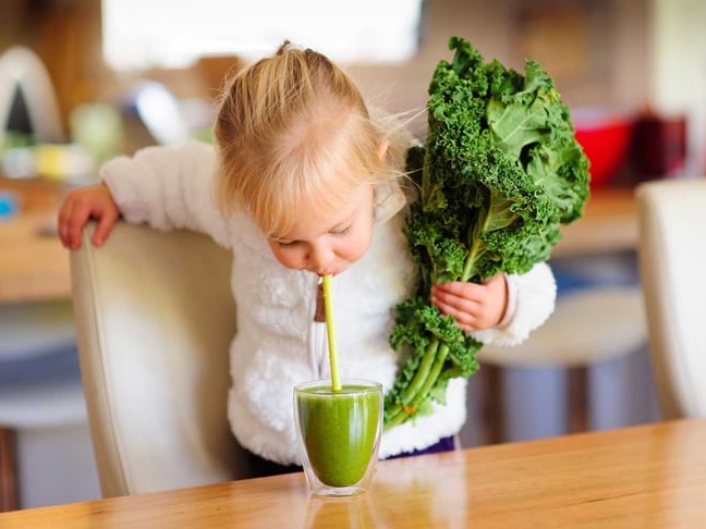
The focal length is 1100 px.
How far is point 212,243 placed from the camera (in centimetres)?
133

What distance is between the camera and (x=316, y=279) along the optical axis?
118 cm

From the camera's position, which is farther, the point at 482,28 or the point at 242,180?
the point at 482,28

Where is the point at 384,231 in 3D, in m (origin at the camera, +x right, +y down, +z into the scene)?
(0.03, -0.04, 1.20)

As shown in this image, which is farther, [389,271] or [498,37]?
[498,37]

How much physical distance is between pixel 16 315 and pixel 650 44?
10.1 ft

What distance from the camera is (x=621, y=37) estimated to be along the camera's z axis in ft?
14.9

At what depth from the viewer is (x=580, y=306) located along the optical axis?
7.63ft

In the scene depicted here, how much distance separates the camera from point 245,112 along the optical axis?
102cm

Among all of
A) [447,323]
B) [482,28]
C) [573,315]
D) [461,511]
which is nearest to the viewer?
[461,511]

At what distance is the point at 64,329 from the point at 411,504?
142cm

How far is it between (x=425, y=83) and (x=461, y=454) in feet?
12.4

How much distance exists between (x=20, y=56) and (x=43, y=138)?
415 millimetres

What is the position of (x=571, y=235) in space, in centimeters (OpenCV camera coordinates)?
(43, -6, 216)

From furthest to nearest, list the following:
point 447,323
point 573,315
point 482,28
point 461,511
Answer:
1. point 482,28
2. point 573,315
3. point 447,323
4. point 461,511

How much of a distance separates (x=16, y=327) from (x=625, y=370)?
1430 mm

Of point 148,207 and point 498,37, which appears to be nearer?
point 148,207

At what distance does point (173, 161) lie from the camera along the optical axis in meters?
1.28

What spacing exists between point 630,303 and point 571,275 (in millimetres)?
260

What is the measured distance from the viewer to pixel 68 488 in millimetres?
2108

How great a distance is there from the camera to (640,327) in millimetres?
2224

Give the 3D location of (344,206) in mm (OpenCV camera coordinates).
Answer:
(-8, -54, 1025)

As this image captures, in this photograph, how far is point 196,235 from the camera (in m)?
1.32
